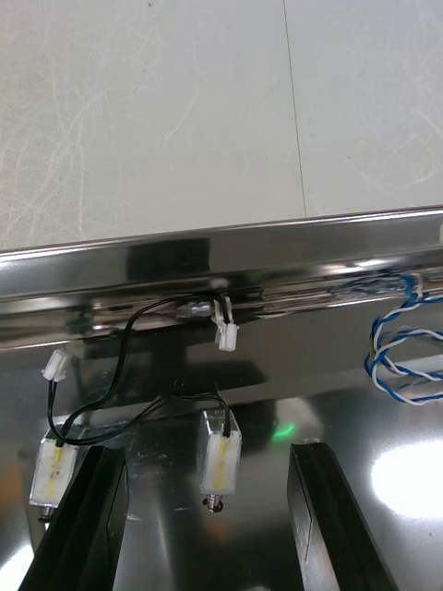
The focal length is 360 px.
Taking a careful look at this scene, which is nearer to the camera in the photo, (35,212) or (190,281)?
(190,281)

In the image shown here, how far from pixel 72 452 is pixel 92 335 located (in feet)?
0.117

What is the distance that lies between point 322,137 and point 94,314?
9.8cm

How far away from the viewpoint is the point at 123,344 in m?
0.119

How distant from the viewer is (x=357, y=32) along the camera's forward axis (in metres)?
0.125

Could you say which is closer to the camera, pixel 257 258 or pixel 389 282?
pixel 257 258

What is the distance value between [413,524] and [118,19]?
0.683ft

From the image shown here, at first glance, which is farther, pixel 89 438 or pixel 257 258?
pixel 89 438

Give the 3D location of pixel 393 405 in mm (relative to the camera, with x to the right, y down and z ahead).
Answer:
(67, 44, 133)

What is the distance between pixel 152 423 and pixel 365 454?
7.9cm

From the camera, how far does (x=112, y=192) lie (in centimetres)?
11.8

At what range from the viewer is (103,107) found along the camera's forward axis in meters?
0.117

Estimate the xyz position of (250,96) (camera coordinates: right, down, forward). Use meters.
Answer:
(0.013, -0.064, 0.122)

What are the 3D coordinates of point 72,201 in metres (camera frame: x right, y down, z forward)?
(-0.045, -0.027, 0.117)

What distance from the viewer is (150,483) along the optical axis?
12.3 cm

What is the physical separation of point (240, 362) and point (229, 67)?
99mm

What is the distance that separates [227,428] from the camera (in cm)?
12.2

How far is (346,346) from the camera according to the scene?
0.129 meters

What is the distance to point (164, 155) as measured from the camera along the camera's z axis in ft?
0.393

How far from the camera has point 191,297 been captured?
0.385 feet

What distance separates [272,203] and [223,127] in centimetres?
3.0
